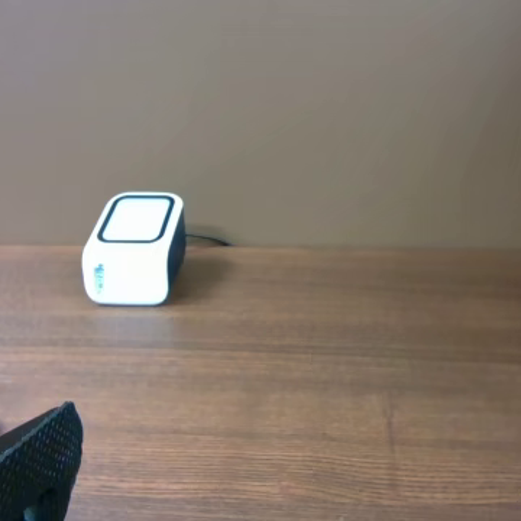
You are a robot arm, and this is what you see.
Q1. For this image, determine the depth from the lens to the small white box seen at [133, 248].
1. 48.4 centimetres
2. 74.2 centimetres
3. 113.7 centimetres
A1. 1.

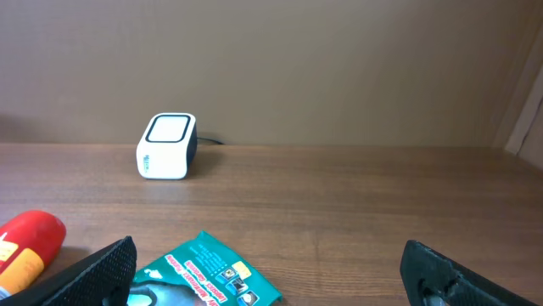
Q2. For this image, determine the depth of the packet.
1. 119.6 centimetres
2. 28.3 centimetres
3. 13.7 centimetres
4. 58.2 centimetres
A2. 2.

